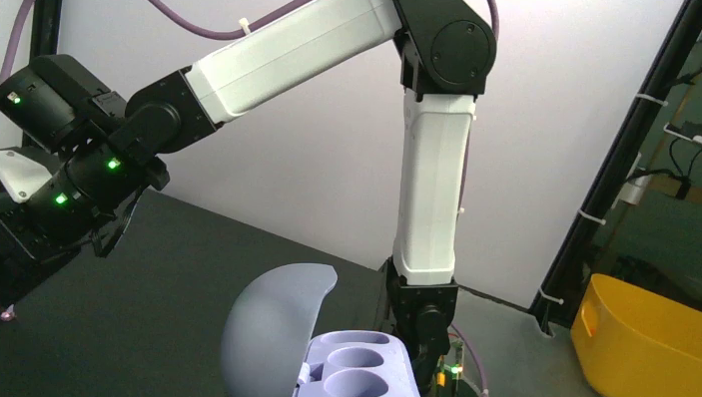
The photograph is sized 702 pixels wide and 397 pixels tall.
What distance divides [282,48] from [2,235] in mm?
284

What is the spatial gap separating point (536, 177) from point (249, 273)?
50.0cm

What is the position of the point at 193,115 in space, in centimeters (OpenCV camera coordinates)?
(-12.9, -6.8, 35.4)

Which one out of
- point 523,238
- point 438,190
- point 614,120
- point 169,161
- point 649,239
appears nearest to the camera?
point 438,190

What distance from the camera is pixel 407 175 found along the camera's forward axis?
41.1cm

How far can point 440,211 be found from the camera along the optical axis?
41.9 centimetres

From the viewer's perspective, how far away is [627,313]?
733 millimetres

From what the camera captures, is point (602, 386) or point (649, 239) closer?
point (602, 386)

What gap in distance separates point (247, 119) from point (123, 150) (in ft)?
1.481

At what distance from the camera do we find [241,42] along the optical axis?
0.349 meters

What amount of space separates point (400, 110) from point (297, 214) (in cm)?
27.3

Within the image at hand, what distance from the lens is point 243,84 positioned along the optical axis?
0.357 meters

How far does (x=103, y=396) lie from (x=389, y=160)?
535 mm

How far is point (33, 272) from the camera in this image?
15.24 inches

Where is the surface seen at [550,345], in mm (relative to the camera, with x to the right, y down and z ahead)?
(326, 240, 708)

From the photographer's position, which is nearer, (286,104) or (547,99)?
(547,99)

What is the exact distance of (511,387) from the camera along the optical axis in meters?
0.576

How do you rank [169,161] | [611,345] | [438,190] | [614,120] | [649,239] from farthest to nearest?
[649,239], [169,161], [614,120], [611,345], [438,190]

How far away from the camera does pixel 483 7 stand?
26.80 inches

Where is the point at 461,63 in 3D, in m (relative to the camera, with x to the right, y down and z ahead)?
(0.090, -0.110, 0.350)

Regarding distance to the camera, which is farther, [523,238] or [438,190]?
[523,238]

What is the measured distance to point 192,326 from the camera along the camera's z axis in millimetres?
503

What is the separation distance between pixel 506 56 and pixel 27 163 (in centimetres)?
65.5
